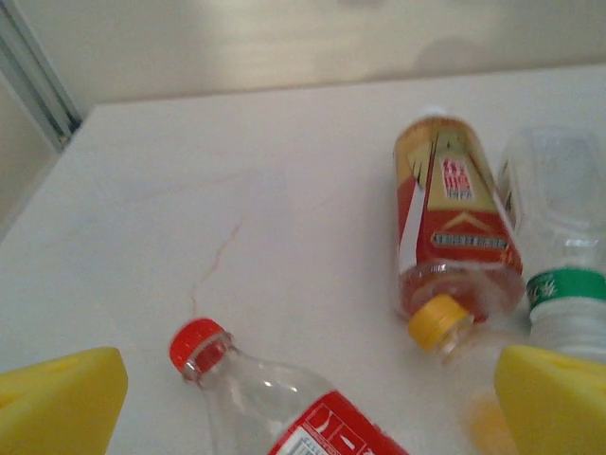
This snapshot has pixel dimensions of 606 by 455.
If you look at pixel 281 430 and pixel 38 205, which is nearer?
pixel 281 430

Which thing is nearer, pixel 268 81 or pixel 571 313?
pixel 571 313

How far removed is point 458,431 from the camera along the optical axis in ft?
0.610

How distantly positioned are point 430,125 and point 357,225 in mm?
89

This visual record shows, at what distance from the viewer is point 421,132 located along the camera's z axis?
0.862 ft

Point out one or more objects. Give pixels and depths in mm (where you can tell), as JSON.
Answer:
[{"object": "yellow-capped bottle", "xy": [440, 323], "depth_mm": 182}, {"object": "red-capped bottle", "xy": [276, 409]}, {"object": "green-labelled bottle", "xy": [563, 246], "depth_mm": 204}]

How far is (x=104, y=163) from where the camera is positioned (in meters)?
0.375

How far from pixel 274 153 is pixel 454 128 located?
0.169 m

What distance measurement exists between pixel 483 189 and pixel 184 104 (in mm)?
356

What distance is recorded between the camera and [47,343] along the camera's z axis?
0.796 ft

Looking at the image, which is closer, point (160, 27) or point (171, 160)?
point (171, 160)

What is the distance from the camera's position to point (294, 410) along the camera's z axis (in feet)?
0.500

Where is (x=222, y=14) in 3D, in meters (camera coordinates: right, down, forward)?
(-0.087, -0.225, 0.392)

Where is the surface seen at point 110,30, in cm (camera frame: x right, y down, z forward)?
(-21.1, -21.4, 40.2)

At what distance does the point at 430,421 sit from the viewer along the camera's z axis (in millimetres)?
193

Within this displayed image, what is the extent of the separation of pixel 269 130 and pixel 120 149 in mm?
158

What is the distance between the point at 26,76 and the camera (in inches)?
16.17

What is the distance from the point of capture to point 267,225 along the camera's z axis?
29.8 centimetres
